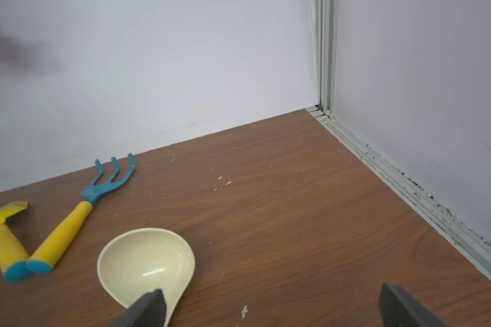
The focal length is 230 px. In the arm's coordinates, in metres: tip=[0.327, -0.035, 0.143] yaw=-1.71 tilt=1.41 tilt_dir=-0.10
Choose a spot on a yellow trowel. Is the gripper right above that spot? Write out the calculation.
Yellow trowel: at (12, 255)
Spot straight below the gripper: below the image
Gap right in the image: about -0.345 m
Gap up in the image: about 0.125 m
Image right, in the arm's axes = (cos(yaw), sin(yaw)) = (cos(-1.71), sin(-1.71)) = (-0.139, -0.990)
Image up, in the arm's axes = (-sin(yaw), cos(yaw)) = (0.990, -0.139)
Move = gap right * image right + gap up * image up = -0.345 * (-0.139, -0.990) + 0.125 * (0.990, -0.139) = (0.172, 0.324) m
New position = tip + move = (0.327, -0.035) + (0.172, 0.324) = (0.499, 0.289) m
Distance to move = sqrt(0.172^2 + 0.324^2) = 0.367 m
Lined up (within 0.02 m)? 0.367 >= 0.02, so no
